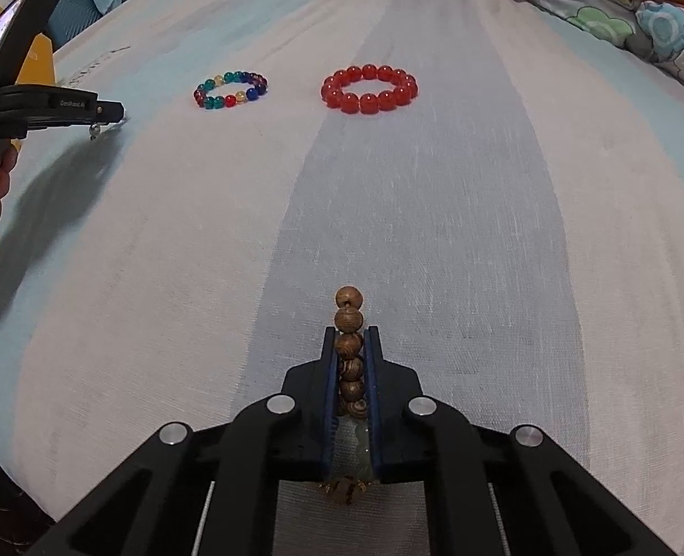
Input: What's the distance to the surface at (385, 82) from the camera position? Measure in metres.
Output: Looks like 0.247 metres.
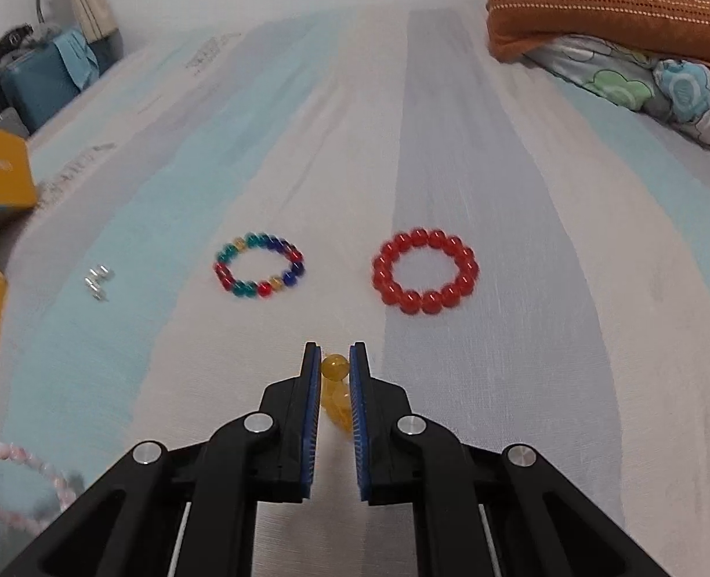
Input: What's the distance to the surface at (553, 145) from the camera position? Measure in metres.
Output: Looks like 0.358 metres.
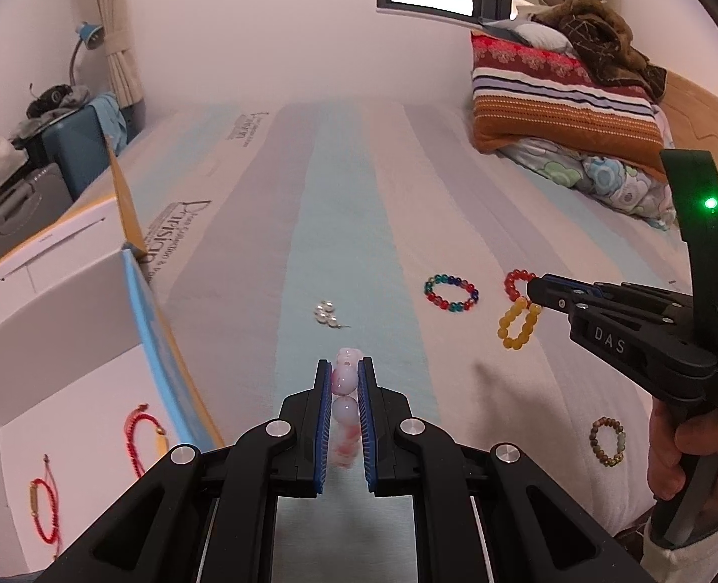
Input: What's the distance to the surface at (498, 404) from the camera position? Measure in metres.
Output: Looks like 0.264 metres.
